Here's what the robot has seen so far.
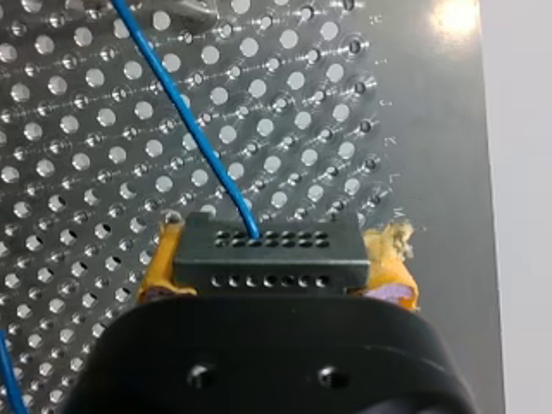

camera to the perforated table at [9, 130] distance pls 27.2 centimetres
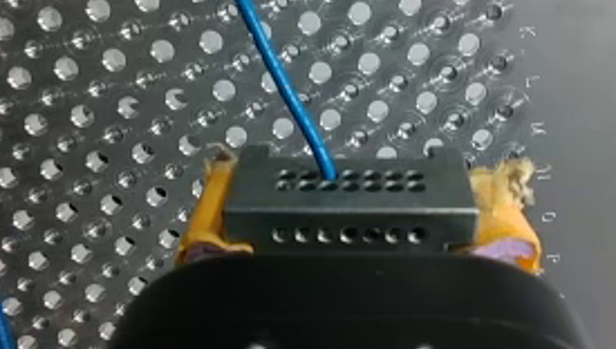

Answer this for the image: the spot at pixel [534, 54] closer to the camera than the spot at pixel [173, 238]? Yes
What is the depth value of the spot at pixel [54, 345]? 32.5 centimetres
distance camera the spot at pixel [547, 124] 27.0 centimetres
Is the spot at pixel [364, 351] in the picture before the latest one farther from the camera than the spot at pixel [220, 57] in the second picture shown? No
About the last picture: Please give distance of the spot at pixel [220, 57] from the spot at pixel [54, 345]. 16.1 centimetres
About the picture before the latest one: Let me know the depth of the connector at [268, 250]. 11.8 centimetres
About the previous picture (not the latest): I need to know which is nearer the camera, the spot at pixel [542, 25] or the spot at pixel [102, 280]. The spot at pixel [542, 25]
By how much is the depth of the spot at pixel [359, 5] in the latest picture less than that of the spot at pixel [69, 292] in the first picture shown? 4.3 centimetres
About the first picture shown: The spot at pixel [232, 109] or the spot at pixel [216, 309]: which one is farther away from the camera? The spot at pixel [232, 109]
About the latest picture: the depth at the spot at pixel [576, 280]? 29.4 centimetres
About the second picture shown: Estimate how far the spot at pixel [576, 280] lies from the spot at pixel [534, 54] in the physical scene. 10.5 centimetres
